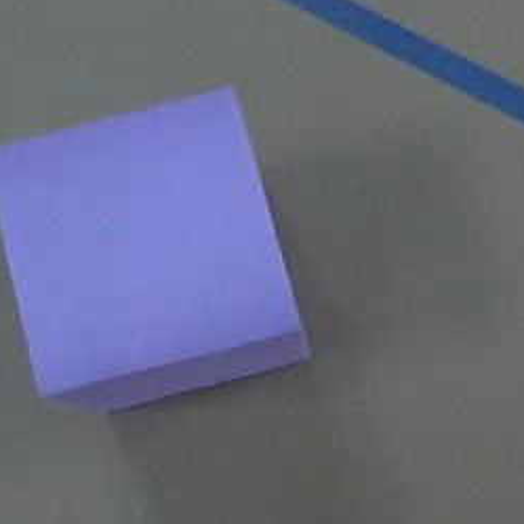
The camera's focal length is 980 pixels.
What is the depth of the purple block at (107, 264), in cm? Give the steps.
Real span ≈ 5.9 cm
Endpoints: (16, 288), (271, 223)
Span in the image = sqrt((271 - 16)^2 + (288 - 223)^2) = 263 px
Depth = focal length * real span / span in the image = 980 * 5.9 / 263 = 22.0 cm
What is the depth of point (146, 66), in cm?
29.2
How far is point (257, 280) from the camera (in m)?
0.219
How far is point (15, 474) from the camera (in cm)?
27.4
